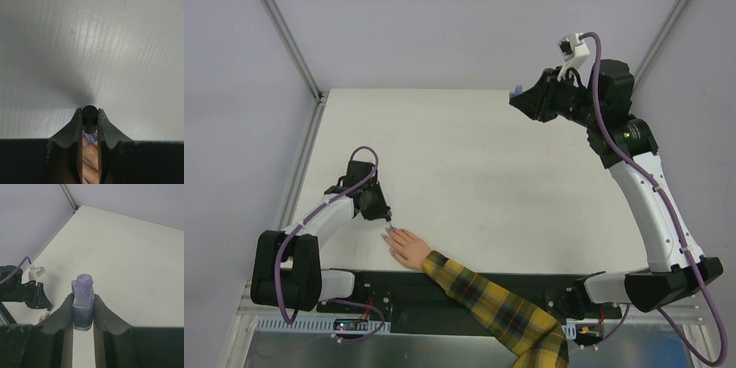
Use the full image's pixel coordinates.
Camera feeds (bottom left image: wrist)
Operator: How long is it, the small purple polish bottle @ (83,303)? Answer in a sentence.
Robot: Based on the photo, the length of the small purple polish bottle @ (83,303) is estimated at 1.9 inches.
